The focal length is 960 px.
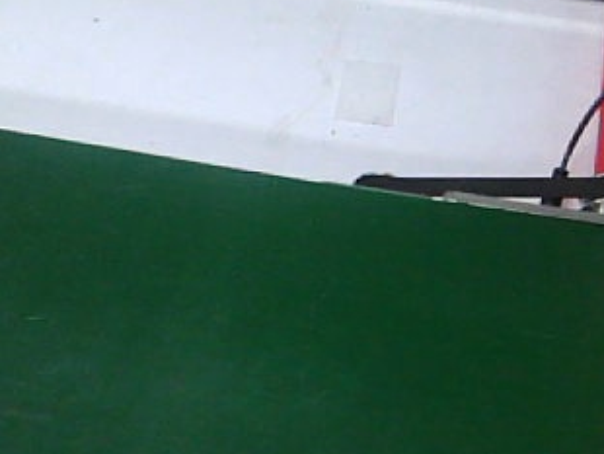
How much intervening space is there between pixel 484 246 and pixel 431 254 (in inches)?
0.81

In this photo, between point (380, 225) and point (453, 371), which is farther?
point (380, 225)

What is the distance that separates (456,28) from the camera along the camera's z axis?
0.523 m

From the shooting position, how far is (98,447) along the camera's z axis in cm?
32.5

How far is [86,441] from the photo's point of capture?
32.6 cm

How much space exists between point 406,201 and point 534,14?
7.96 inches

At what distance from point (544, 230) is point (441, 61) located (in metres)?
0.168

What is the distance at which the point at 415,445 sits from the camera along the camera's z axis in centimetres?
32.4

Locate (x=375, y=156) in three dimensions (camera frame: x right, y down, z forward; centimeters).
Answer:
(3.6, -3.5, 47.8)

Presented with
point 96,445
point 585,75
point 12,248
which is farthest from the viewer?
point 585,75

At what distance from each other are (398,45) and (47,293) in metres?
0.248

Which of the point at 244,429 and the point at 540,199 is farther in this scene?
the point at 540,199

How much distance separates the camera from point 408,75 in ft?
1.662

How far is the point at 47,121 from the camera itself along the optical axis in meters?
0.493

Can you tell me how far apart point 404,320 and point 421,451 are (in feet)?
0.163

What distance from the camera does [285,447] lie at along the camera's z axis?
32.5 cm

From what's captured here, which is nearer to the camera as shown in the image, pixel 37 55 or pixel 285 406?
pixel 285 406

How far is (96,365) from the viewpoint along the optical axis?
342 millimetres

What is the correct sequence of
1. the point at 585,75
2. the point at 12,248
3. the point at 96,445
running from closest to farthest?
the point at 96,445, the point at 12,248, the point at 585,75

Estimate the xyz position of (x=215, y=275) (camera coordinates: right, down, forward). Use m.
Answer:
(-0.033, 0.018, 0.361)

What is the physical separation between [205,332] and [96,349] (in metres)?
0.040

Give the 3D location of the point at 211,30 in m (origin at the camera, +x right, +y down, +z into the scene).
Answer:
(-0.049, -0.105, 0.525)

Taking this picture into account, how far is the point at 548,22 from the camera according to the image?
1.721ft
